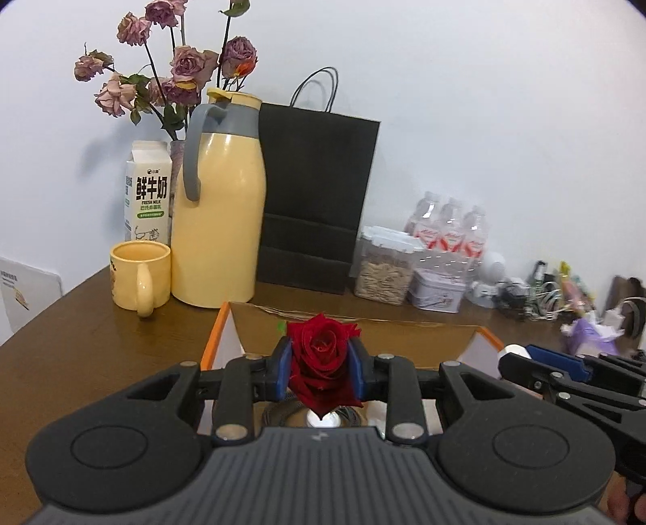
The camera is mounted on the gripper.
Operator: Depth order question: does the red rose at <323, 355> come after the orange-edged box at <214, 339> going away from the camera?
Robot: nope
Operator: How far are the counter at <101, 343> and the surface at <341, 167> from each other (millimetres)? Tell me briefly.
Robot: Measured in 3D, the distance from the counter at <101, 343> to the surface at <341, 167> is 462 mm.
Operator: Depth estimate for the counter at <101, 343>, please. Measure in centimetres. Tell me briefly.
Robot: The z-distance from the camera to the counter at <101, 343> is 28.6 cm.
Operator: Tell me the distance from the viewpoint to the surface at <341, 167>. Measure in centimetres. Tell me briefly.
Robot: The surface at <341, 167> has a depth from the camera of 50.9 cm.
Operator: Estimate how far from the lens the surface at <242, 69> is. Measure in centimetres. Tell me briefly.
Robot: Relative to the camera, the surface at <242, 69> sits at a depth of 34.2 cm.
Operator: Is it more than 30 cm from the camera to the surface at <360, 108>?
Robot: yep
